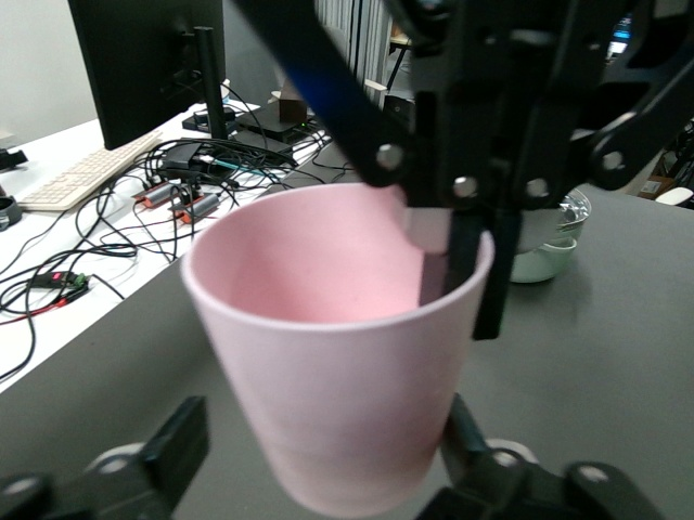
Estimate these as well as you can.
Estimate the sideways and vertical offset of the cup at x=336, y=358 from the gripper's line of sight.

Right 0.008 meters and up 0.048 meters

